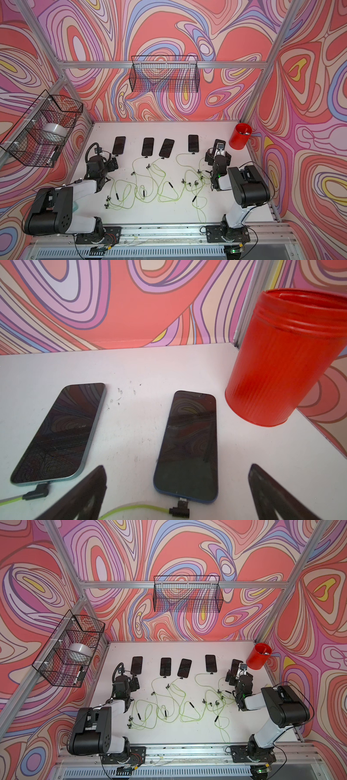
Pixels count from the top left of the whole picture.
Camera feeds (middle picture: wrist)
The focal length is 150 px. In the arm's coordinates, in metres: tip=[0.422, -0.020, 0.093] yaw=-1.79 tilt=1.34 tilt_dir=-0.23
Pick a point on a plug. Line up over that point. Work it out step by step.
Plug: pixel (179, 508)
Going straight down, the gripper lands at: (174, 508)
Gap right in the image ≈ 0.005 m
Gap up in the image ≈ 0.000 m
Image right, in the arm's axes = (cos(yaw), sin(yaw)) = (cos(-1.79), sin(-1.79)) = (-0.217, -0.976)
Image up, in the arm's axes = (-sin(yaw), cos(yaw)) = (0.976, -0.217)
Move = gap right · image right + gap up · image up = 0.005 · (-0.217, -0.976) + 0.000 · (0.976, -0.217) = (-0.001, -0.005) m
Target = tip + move = (0.422, -0.020) + (-0.001, -0.005) = (0.421, -0.025) m
Length of the move = √((-0.001)² + (-0.005)²) = 0.005 m
Lined up to begin with (within 0.02 m)? 0.005 < 0.02, so yes
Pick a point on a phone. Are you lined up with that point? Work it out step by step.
Phone: pixel (189, 440)
Going straight down, the gripper lands at: (174, 508)
Gap right in the image ≈ 0.017 m
Gap up in the image ≈ 0.069 m
Image right, in the arm's axes = (cos(yaw), sin(yaw)) = (cos(-1.79), sin(-1.79)) = (-0.217, -0.976)
Image up, in the arm's axes = (-sin(yaw), cos(yaw)) = (0.976, -0.217)
Move = gap right · image right + gap up · image up = 0.017 · (-0.217, -0.976) + 0.069 · (0.976, -0.217) = (0.064, -0.032) m
Target = tip + move = (0.422, -0.020) + (0.064, -0.032) = (0.486, -0.052) m
Length of the move = √(0.064² + (-0.032)²) = 0.072 m
Lined up (within 0.02 m)? 0.072 ≥ 0.02, so no
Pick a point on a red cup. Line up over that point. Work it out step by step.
Red cup: pixel (293, 361)
Going straight down, the gripper lands at: (174, 508)
Gap right in the image ≈ 0.123 m
Gap up in the image ≈ 0.103 m
Image right, in the arm's axes = (cos(yaw), sin(yaw)) = (cos(-1.79), sin(-1.79)) = (-0.217, -0.976)
Image up, in the arm's axes = (-sin(yaw), cos(yaw)) = (0.976, -0.217)
Move = gap right · image right + gap up · image up = 0.123 · (-0.217, -0.976) + 0.103 · (0.976, -0.217) = (0.074, -0.142) m
Target = tip + move = (0.422, -0.020) + (0.074, -0.142) = (0.496, -0.162) m
Length of the move = √(0.074² + (-0.142)²) = 0.160 m
Lined up to begin with (within 0.02 m)? 0.160 ≥ 0.02, so no
